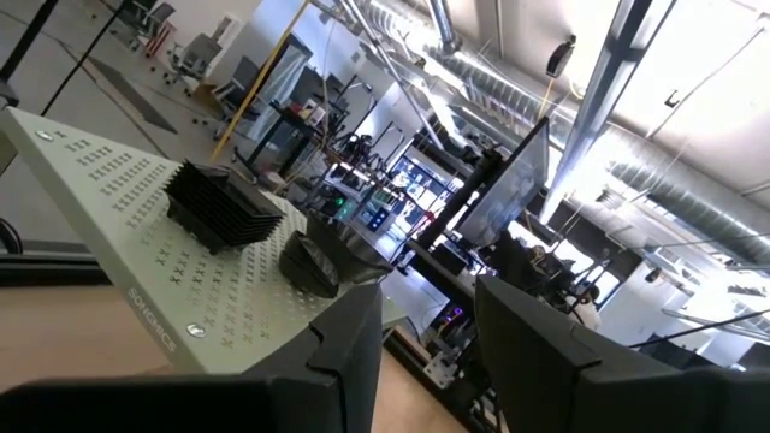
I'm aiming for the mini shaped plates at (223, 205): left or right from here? The answer is left.
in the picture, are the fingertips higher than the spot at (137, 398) Yes.
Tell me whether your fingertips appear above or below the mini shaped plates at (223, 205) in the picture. In the picture, the fingertips are below the mini shaped plates at (223, 205).
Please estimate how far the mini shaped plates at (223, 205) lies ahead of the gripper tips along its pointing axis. Roughly 144 mm ahead of the tips.
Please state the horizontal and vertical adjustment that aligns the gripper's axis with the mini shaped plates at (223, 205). Go 118 mm left and 21 mm down.
